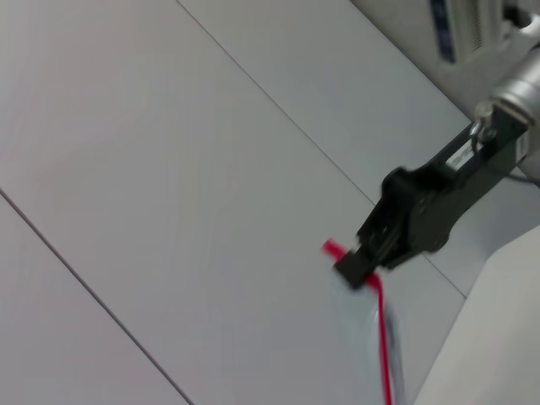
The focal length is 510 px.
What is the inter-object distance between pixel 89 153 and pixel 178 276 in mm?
159

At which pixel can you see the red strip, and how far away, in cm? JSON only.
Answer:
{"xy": [384, 338], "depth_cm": 59.2}

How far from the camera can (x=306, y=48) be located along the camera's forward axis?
80.9 centimetres

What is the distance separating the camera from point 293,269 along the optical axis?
0.582 metres

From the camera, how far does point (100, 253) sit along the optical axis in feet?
1.597

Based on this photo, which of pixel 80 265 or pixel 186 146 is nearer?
pixel 80 265

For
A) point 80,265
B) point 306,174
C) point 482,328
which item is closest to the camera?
point 80,265

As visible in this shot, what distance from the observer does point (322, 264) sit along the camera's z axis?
60.6cm

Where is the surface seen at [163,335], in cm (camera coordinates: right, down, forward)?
(-9.3, 12.0, 47.5)

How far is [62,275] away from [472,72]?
75.6 centimetres

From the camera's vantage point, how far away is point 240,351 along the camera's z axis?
50.2 centimetres

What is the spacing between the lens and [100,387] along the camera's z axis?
0.429m

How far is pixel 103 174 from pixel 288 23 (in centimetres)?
43.6

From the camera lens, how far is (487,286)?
0.667 metres

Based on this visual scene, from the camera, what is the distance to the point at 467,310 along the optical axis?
653mm

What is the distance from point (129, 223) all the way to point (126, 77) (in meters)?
0.194

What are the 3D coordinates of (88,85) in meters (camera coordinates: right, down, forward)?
(-0.196, -0.133, 0.576)

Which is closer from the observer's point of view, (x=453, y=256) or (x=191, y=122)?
(x=191, y=122)
